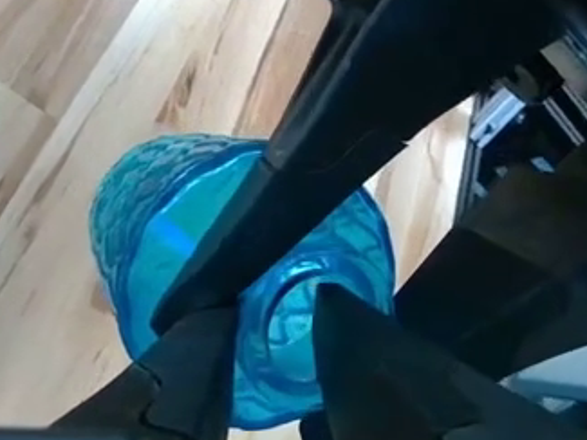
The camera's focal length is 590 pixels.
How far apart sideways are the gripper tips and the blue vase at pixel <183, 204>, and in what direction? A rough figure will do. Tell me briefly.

2 cm left, roughly.

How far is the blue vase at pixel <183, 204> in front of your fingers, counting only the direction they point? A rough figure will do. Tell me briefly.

About 2 cm.

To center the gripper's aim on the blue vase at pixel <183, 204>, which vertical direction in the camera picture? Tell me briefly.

In the picture, up.

